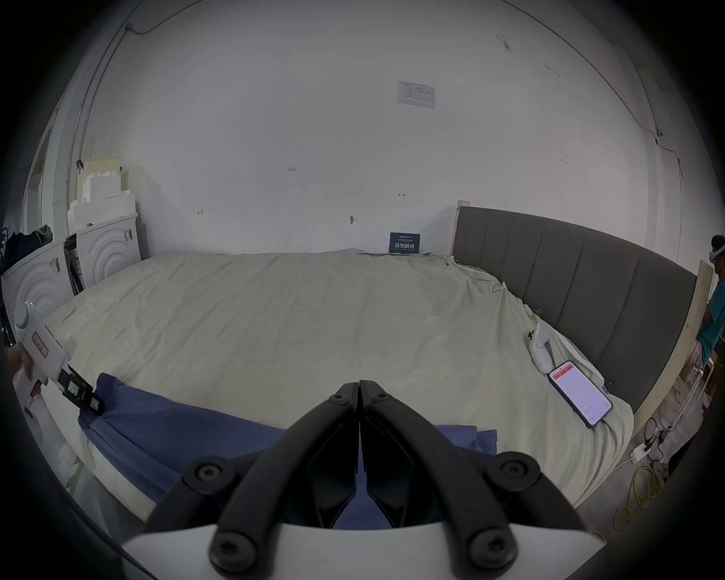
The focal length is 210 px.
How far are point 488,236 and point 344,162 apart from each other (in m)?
0.810

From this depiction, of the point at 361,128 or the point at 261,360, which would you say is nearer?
the point at 261,360

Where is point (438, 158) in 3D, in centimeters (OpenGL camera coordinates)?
(42.8, 74.6, -102.1)

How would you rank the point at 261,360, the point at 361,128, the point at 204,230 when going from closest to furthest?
the point at 261,360 → the point at 361,128 → the point at 204,230

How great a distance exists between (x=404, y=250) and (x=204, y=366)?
1122 millimetres

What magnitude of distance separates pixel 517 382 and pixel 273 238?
4.148ft

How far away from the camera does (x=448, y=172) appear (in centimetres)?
105.4

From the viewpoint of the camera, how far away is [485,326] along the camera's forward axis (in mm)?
466

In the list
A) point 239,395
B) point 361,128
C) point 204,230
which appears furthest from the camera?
point 204,230

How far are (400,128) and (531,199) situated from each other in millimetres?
1018

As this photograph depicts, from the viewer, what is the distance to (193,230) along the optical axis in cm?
109.0

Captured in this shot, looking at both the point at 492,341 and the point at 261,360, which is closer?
the point at 261,360

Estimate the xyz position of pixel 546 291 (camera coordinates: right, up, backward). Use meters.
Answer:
(0.512, -0.003, -0.457)

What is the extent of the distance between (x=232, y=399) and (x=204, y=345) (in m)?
0.170

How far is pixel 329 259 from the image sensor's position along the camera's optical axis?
97.3 centimetres

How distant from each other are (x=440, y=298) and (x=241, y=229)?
1.154m

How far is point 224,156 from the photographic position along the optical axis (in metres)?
0.936

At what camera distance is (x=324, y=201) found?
1100 mm

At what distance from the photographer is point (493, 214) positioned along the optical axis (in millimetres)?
728

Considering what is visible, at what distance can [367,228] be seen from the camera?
117.0cm

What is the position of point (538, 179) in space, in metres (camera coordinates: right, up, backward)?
(1.243, 0.783, -1.046)

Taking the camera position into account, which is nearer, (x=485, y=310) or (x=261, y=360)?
(x=261, y=360)

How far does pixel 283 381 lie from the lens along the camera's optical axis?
0.324 m
